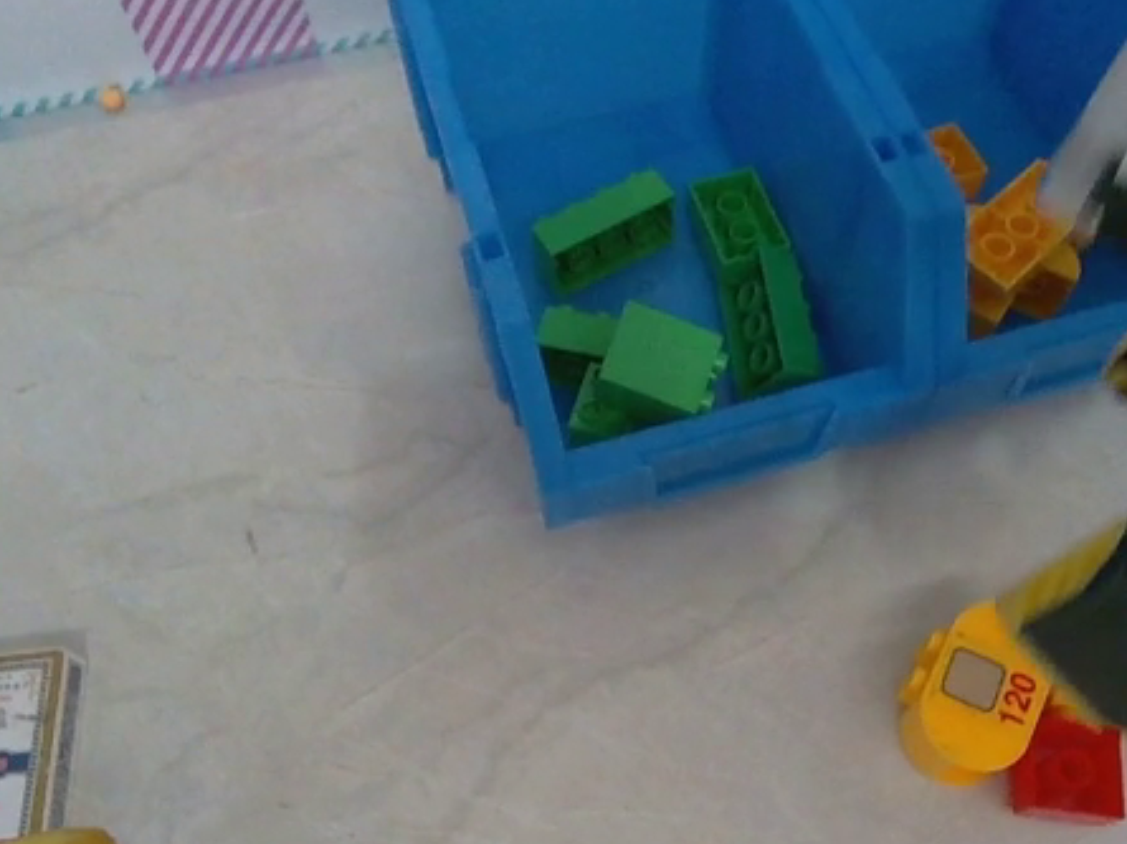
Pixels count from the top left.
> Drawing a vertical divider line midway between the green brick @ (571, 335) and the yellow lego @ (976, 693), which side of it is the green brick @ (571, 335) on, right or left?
Left
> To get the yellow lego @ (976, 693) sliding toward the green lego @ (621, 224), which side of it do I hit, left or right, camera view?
Right
